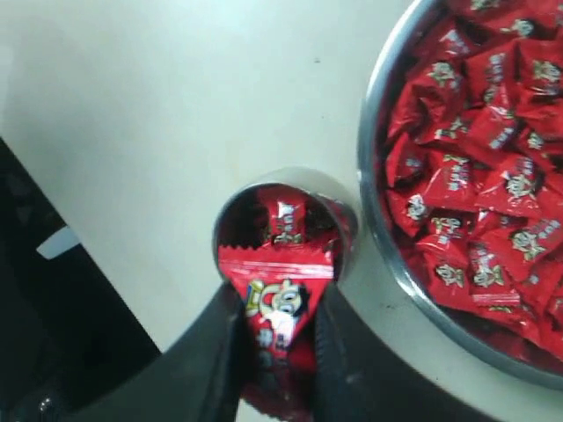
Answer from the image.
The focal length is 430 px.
From where the picture was taken, the surface at (174, 302) is about 31.4 centimeters away.
Judging by eye, the surface at (552, 336) is 23.2 centimeters from the camera.
The actual distance between the surface at (400, 217) and the surface at (288, 155) is close to 8.2 centimeters.
